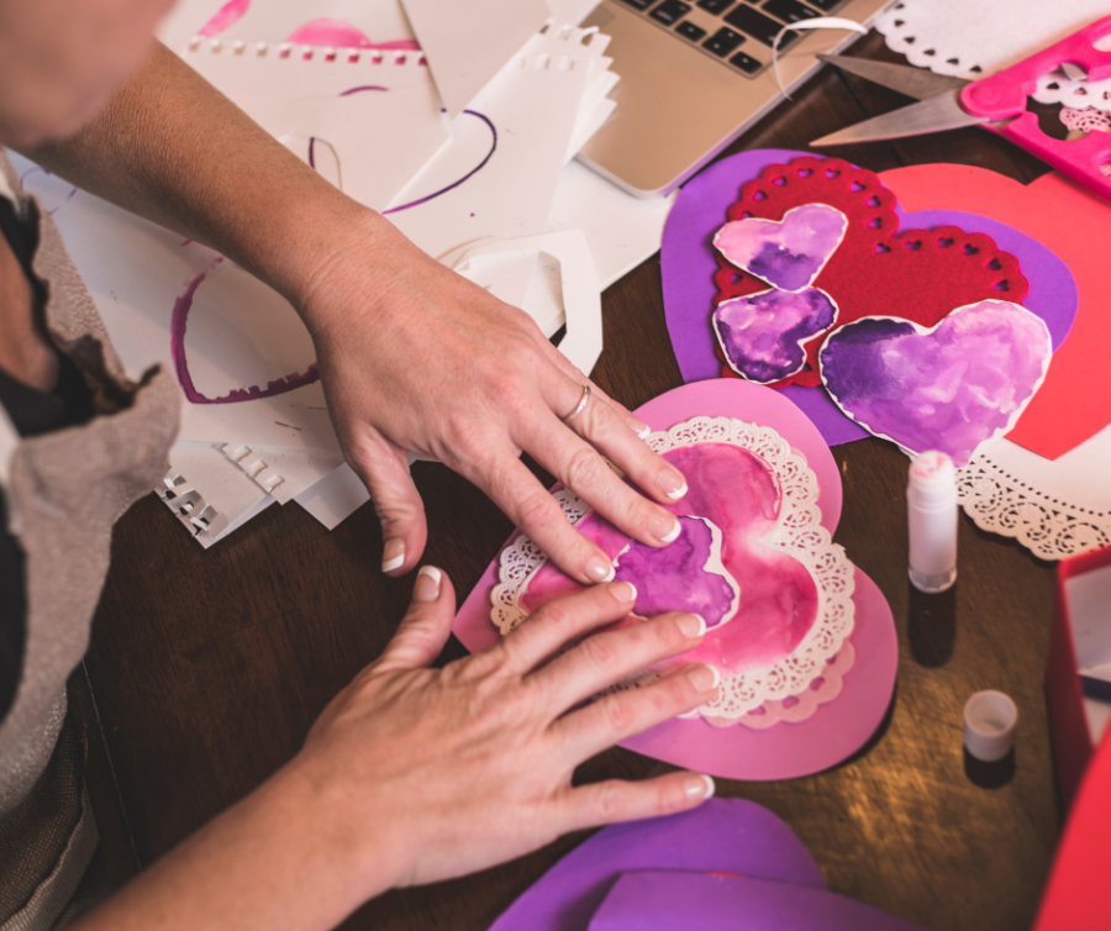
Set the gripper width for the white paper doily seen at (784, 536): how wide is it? 135 millimetres
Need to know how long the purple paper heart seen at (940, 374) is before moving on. 94 millimetres
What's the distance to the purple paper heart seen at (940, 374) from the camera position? 530 millimetres
